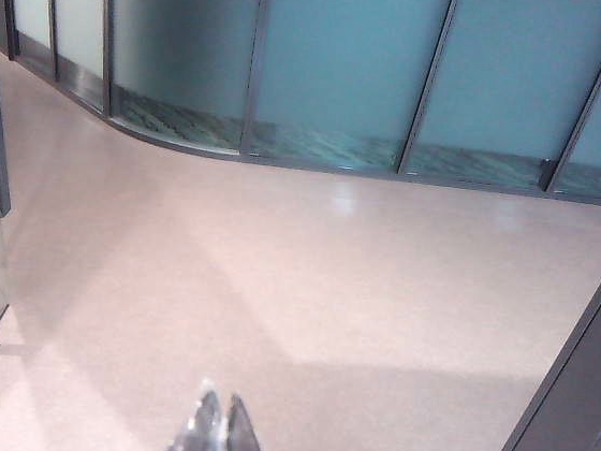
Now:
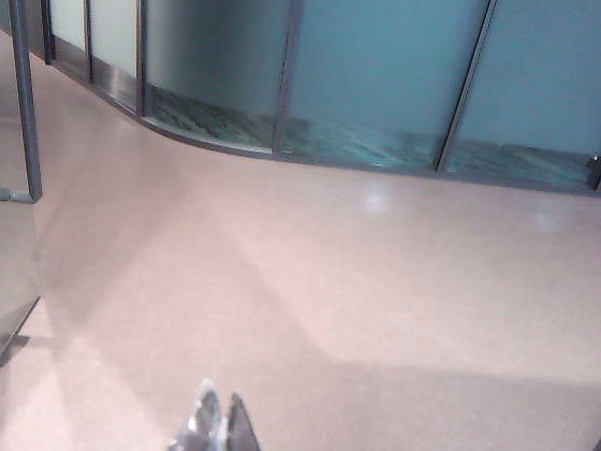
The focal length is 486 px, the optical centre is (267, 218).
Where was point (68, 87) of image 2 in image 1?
[33, 84]
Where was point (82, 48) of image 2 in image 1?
[47, 46]
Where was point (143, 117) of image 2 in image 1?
[110, 117]
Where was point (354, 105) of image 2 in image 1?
[319, 109]
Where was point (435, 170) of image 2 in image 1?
[396, 171]
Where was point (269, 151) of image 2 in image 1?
[237, 153]
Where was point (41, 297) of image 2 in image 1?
[10, 305]
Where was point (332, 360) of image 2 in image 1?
[294, 360]
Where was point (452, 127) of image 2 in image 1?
[412, 131]
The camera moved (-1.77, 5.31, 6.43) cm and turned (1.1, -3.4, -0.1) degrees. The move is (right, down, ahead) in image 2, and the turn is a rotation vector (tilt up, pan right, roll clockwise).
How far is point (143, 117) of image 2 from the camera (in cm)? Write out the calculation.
In image 1: (110, 117)
Lens distortion: small
Without the rotation = (110, 117) rotated by (-1.1, 3.4, 0.1) degrees = (142, 128)
Shift in y = 128 − 117 = 11 px
Pixels from centre = 128 − 218 = -90 px
Depth = (focal length × move down − pixels from centre × move ahead) ÷ shift = (486 × 5.31 − (-90) × 6.43) ÷ 11 = (2580.66 − (-578.7)) ÷ 11 = 3159.36 ÷ 11 = 287.2 cm
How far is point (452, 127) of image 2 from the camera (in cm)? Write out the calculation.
In image 1: (412, 131)
Lens distortion: small
Without the rotation = (412, 131) rotated by (-1.1, 3.4, 0.1) degrees = (444, 139)
Shift in y = 139 − 127 = 12 px
Pixels from centre = 139 − 218 = -79 px
Depth = (focal length × move down − pixels from centre × move ahead) ÷ shift = (486 × 5.31 − (-79) × 6.43) ÷ 12 = (2580.66 − (-507.97)) ÷ 12 = 3088.63 ÷ 12 = 257.4 cm
